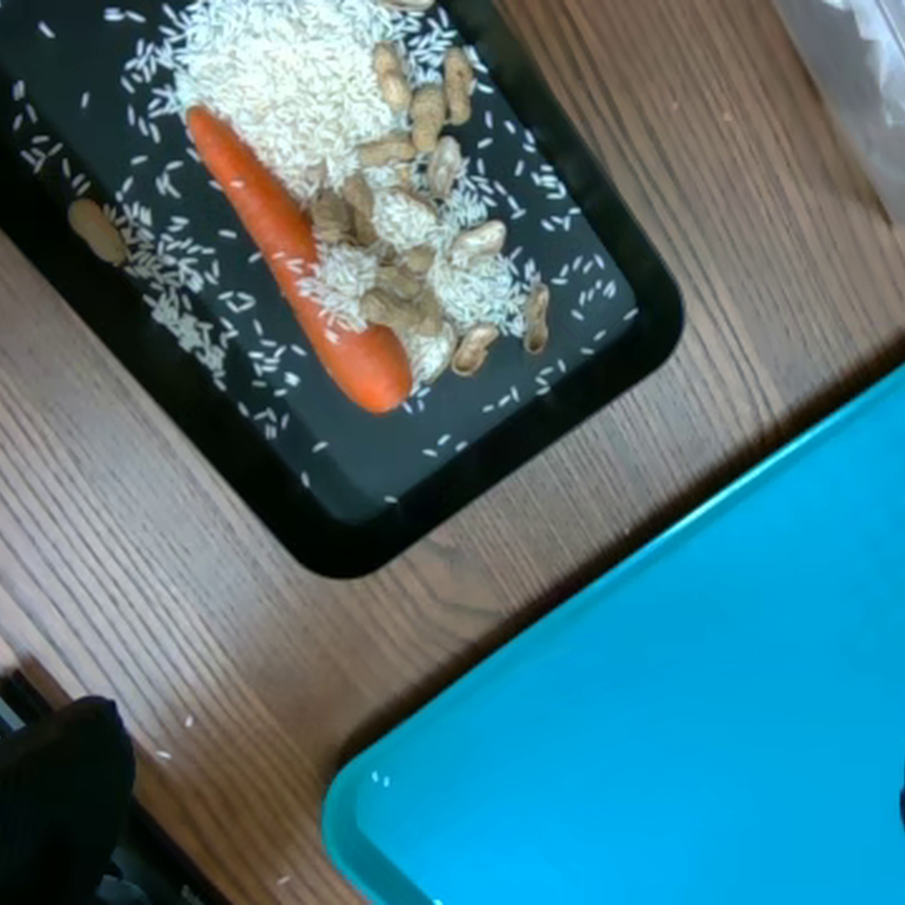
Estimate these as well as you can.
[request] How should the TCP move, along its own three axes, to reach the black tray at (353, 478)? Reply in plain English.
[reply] In the gripper frame, the offset from the fingertips to the black tray at (353, 478) is 7.4 cm left, 9.7 cm down and 25.0 cm forward.
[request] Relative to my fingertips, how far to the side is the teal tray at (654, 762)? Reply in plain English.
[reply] Compared with the fingertips, the teal tray at (654, 762) sits off to the side by 6.8 cm right.
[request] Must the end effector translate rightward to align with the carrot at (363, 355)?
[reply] no
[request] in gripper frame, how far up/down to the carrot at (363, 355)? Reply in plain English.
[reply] The up/down move of the end effector in its own frame that lines it up with the carrot at (363, 355) is 3.5 cm down.
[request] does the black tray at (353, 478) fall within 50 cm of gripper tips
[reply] yes
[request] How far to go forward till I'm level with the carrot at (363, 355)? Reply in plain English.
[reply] Moving straight along its axis, the tool tip reaches the level of the carrot at (363, 355) after 23.6 cm.
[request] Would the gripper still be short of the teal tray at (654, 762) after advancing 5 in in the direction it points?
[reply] yes
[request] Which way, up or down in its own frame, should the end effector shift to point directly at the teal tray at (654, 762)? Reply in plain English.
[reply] In the tool frame, the vertical direction toward the teal tray at (654, 762) is down.
